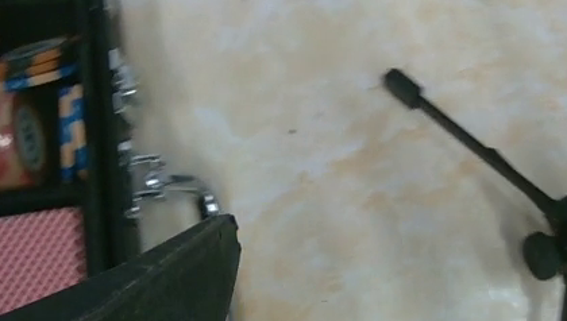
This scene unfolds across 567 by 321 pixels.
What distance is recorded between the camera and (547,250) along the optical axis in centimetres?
24.2

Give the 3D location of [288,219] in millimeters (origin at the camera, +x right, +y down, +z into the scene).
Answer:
(3, 27, 279)

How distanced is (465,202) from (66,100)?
18.1 centimetres

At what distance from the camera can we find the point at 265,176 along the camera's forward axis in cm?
28.5

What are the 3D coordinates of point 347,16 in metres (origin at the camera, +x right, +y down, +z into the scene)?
(0.034, -0.076, 0.307)

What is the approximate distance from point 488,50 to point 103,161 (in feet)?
0.64

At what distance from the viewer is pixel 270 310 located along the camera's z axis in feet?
0.88

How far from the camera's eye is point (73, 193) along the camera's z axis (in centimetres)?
25.4

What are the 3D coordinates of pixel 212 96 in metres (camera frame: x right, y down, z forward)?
(-0.033, -0.031, 0.296)

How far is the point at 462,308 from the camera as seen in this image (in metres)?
0.27

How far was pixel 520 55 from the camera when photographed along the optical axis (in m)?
0.30

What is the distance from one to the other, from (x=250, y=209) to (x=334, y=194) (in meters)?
0.04

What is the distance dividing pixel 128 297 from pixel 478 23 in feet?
0.86

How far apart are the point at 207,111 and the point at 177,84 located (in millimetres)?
20

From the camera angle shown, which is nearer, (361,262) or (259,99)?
(361,262)

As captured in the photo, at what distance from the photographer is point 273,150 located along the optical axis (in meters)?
0.29

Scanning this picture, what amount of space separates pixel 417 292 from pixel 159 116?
14.7cm

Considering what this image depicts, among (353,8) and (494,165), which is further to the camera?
(353,8)

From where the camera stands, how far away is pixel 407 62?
30.0 centimetres

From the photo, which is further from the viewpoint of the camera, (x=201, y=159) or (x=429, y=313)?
(x=201, y=159)

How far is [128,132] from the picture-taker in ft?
0.85
